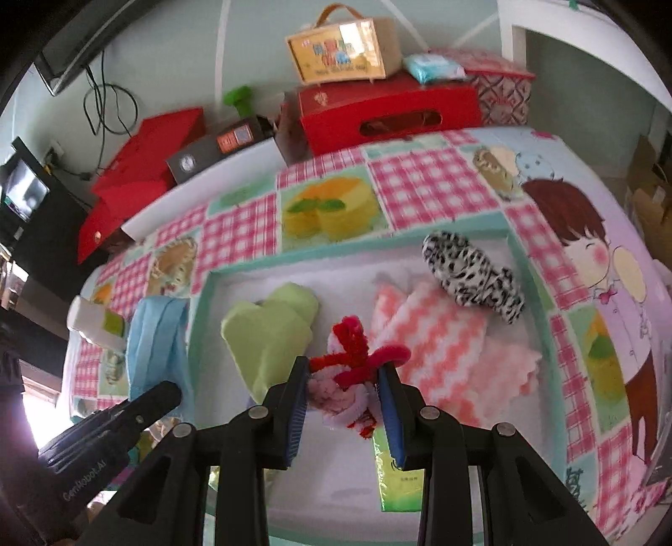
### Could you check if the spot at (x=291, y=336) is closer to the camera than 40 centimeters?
yes

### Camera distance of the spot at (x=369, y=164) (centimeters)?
29.7 centimeters

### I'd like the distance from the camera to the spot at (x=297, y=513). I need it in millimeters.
145 millimeters

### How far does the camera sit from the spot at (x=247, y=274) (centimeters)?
24.5 centimeters

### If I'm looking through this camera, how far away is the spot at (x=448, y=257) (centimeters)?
15.2 centimeters

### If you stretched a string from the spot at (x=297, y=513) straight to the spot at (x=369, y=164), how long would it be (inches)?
14.8 inches

